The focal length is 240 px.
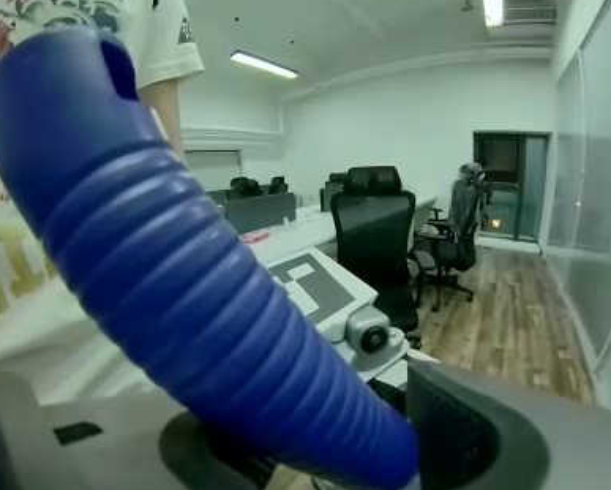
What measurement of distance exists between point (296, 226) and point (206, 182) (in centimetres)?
363.8

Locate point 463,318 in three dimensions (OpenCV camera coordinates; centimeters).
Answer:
(128.5, 61.9, 165.3)

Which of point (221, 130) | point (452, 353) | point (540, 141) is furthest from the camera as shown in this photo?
point (221, 130)

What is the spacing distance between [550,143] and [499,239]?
1.756 m

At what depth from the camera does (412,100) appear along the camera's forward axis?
132.88 inches

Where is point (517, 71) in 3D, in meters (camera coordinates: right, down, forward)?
(2.965, -2.607, 2.183)

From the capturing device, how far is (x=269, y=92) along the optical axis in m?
4.699

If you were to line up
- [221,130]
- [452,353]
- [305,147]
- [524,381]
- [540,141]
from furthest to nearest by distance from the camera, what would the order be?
[305,147]
[221,130]
[540,141]
[452,353]
[524,381]

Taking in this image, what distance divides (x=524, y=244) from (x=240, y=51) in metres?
5.166

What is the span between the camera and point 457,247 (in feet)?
5.715

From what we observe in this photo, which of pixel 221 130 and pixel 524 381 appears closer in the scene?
pixel 524 381

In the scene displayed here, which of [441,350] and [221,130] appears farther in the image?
[221,130]

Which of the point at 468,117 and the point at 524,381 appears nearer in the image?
the point at 524,381

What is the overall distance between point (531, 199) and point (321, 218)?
353.4 centimetres

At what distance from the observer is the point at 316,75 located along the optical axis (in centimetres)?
423.3

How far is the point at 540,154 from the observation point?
247.1cm

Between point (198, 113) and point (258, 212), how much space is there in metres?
3.264

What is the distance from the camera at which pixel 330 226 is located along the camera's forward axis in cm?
180.4

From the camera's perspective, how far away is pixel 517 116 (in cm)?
242.9

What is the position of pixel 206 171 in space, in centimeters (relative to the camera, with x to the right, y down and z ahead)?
(-203.3, -146.4, 467.7)

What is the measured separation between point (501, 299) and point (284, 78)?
5.576m

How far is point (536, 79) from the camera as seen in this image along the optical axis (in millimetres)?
2036

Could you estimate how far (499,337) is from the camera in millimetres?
1339
